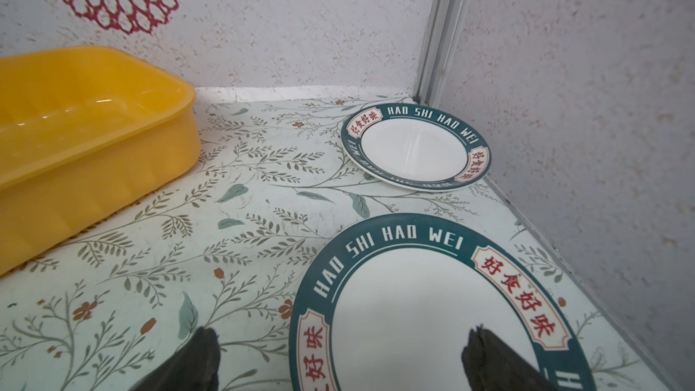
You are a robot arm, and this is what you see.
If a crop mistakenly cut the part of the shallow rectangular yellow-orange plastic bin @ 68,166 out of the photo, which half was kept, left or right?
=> right
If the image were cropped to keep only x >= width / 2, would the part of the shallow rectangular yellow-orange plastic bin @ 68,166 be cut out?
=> yes
